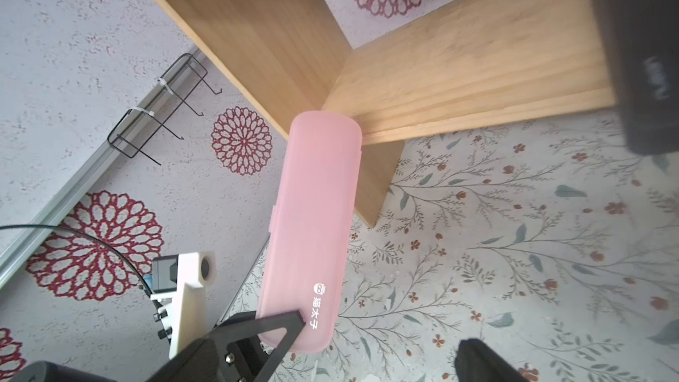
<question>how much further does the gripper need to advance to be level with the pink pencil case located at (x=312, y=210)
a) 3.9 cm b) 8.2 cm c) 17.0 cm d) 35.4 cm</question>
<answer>c</answer>
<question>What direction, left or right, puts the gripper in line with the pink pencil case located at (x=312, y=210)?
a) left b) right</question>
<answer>a</answer>
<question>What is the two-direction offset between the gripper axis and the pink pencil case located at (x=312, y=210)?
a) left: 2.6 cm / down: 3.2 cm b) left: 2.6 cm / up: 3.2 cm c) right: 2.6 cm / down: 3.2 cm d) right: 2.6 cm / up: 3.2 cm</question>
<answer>a</answer>
